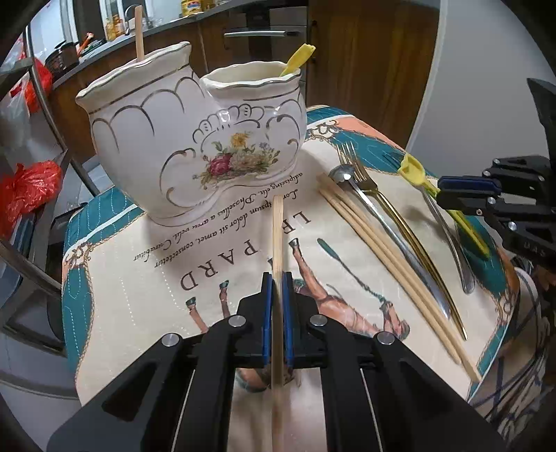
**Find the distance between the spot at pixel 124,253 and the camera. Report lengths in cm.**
15.2

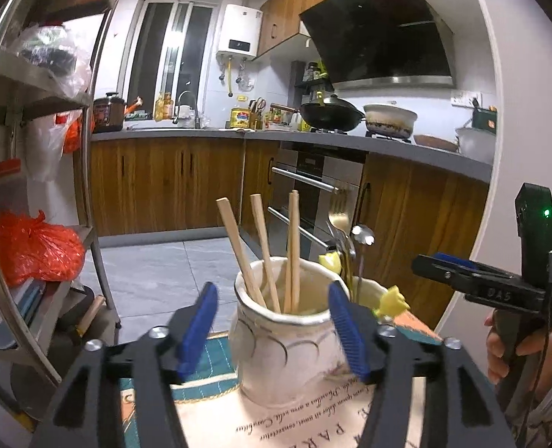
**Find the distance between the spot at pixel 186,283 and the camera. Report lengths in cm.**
115.8

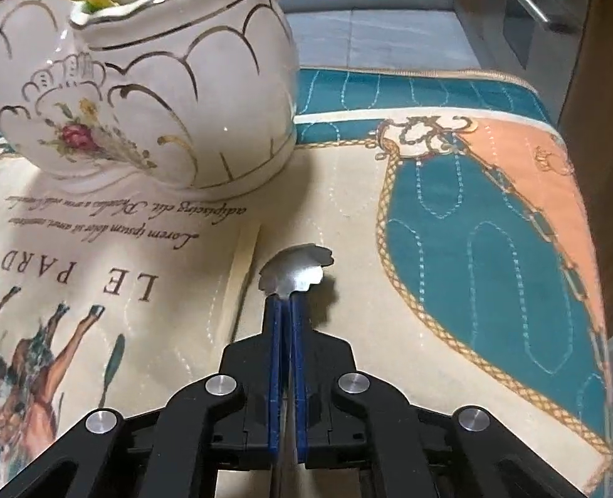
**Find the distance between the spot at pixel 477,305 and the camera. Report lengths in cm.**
12.7

